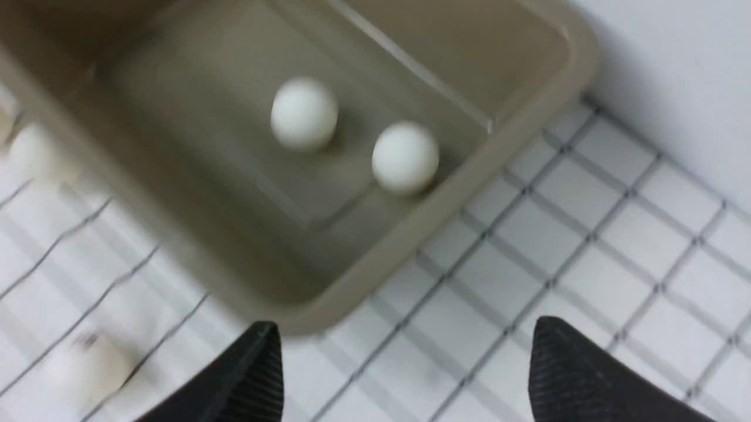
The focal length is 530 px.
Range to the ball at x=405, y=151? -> The camera is 301 millimeters from the ball at x=405, y=151.
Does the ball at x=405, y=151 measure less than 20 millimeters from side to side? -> no
